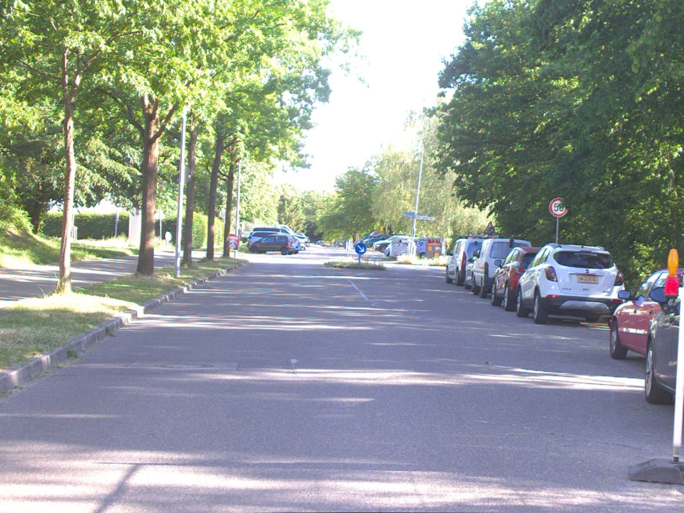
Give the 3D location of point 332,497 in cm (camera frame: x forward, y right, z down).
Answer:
(879, -6, 144)

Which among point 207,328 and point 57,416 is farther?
point 207,328

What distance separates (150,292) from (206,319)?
6366 millimetres

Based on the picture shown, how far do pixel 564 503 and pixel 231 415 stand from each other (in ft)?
15.1

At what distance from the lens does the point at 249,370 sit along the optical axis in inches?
657

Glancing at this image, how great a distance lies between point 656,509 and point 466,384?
275 inches

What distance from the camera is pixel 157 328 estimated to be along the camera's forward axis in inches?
926

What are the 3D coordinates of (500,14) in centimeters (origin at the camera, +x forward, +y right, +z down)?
(5343, 579, -877)

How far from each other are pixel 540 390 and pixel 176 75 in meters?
14.2

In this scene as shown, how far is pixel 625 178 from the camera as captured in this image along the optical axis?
111ft

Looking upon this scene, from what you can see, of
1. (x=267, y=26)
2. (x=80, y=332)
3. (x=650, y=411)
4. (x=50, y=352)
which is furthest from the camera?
(x=267, y=26)

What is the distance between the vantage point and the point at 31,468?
32.1 feet

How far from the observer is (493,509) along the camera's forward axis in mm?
8414

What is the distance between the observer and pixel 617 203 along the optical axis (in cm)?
3930

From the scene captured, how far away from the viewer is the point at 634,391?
1607 cm

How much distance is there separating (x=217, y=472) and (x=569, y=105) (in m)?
35.6

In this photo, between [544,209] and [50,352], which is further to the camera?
[544,209]

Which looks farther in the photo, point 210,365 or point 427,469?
point 210,365

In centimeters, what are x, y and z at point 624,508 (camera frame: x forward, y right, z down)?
(869, 168, 149)

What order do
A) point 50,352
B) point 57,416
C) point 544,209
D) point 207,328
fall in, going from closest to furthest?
point 57,416, point 50,352, point 207,328, point 544,209

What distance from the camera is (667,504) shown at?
8928 millimetres

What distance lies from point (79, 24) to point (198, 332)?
6187 millimetres

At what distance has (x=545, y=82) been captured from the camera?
4853cm
